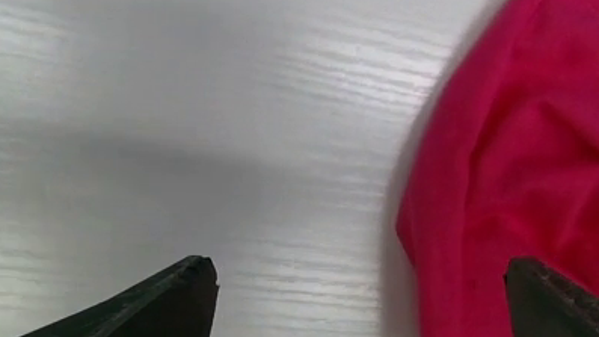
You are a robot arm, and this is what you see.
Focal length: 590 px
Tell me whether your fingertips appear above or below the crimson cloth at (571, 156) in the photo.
The fingertips appear below the crimson cloth at (571, 156) in the photo.
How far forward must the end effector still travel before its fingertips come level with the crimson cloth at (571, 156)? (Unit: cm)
Roughly 6.4 centimetres.
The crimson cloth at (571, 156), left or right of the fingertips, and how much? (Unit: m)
Should be 0.073 metres to the right.
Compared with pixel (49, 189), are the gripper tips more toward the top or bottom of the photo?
The gripper tips are nearer the bottom of the photo than pixel (49, 189).
